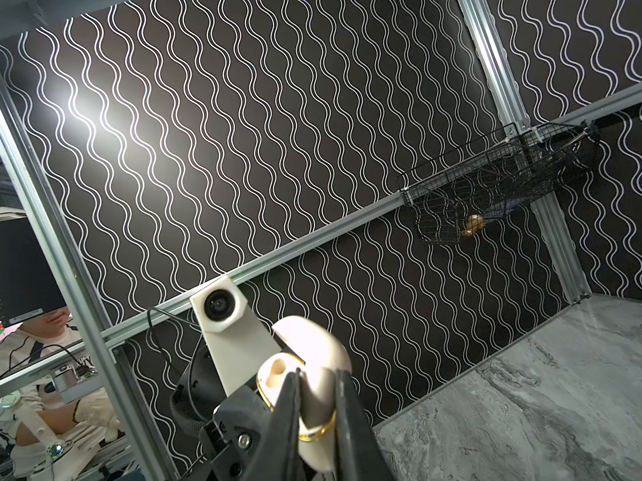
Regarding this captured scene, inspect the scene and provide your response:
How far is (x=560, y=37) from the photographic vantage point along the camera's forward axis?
553 millimetres

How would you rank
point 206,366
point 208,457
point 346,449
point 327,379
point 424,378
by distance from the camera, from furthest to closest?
point 424,378, point 206,366, point 208,457, point 327,379, point 346,449

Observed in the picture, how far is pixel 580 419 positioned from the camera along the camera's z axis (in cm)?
41.7

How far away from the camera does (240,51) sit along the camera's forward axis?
55.4cm

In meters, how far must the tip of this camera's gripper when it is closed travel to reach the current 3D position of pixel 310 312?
0.51

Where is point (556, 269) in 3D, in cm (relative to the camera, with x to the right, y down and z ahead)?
(62.2, 7.0, 72.2)

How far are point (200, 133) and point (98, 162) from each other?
7.64 inches

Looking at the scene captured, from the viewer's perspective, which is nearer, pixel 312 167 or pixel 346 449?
pixel 346 449

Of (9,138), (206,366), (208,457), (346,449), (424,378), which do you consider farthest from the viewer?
(424,378)

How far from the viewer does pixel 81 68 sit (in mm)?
495

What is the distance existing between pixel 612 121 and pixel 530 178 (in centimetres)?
16.7

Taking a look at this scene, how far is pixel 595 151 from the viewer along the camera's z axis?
573 mm

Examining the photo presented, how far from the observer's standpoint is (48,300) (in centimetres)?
59.5

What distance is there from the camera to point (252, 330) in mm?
212

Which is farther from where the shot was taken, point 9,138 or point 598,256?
point 598,256

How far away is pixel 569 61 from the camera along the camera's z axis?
55.5 centimetres

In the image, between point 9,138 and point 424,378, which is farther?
point 424,378

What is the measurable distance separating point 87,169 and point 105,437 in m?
0.97

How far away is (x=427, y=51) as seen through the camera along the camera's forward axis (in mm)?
645

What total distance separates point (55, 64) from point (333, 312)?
0.70 m

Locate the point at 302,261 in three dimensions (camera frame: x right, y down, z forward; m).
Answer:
(-0.042, 0.041, 0.585)

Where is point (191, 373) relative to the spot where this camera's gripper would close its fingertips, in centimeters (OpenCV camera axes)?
(-11.6, 6.5, 15.1)

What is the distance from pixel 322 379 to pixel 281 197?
1.680ft

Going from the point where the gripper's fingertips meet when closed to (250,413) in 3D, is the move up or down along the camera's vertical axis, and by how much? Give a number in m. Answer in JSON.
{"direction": "down", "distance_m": 0.034}

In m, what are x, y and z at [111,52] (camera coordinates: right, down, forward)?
(-0.406, -0.342, 0.505)

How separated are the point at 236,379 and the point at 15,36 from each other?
72.3 centimetres

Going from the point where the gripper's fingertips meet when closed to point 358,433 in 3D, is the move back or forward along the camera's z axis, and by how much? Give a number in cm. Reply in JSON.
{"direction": "back", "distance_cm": 3.1}
